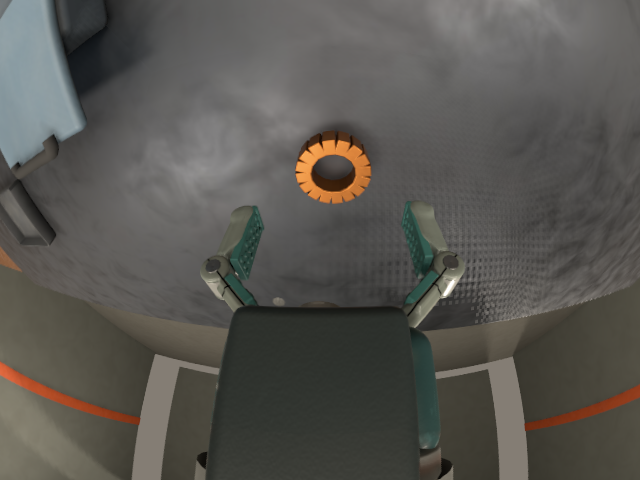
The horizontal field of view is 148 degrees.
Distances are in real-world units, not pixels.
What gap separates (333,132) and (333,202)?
0.056 m

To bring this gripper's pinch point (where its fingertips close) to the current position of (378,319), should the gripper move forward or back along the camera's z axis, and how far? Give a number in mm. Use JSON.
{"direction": "back", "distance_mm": 81}

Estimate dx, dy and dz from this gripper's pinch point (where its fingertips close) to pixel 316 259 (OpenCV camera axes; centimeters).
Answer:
(-1.0, 3.5, 16.2)

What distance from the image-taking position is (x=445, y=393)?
5.177m

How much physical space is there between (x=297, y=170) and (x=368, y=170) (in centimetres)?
5.2

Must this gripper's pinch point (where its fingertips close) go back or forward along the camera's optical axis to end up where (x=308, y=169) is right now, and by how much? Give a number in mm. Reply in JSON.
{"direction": "forward", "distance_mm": 55}

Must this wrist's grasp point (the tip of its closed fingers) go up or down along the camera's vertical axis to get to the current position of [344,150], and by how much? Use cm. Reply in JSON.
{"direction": "up", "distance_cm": 4.8}

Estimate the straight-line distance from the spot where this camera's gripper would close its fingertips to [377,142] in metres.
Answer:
0.089

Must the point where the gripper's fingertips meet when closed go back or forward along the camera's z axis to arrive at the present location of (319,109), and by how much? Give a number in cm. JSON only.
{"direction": "forward", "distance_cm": 3.7}

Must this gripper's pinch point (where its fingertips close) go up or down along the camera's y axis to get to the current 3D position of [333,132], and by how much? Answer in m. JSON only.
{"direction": "up", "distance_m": 0.063}

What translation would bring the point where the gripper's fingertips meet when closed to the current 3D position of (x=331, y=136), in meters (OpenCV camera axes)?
(0.002, -0.058, 0.041)

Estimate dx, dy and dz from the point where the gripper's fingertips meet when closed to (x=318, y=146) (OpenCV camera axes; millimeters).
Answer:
(-7, -50, 41)

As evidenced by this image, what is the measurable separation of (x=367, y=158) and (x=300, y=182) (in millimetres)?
53

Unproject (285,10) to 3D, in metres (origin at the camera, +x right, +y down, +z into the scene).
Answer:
(-0.021, -0.140, 0.104)

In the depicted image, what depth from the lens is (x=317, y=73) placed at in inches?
5.39

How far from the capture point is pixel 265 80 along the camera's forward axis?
5.53 inches

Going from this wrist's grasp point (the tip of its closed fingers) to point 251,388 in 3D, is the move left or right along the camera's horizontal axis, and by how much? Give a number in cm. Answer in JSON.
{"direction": "left", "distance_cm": 1.6}

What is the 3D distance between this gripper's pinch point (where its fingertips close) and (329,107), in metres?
0.087

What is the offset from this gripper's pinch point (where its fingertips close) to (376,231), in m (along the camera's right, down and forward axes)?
(0.051, 0.005, 0.124)

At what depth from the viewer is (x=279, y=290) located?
33.7 cm
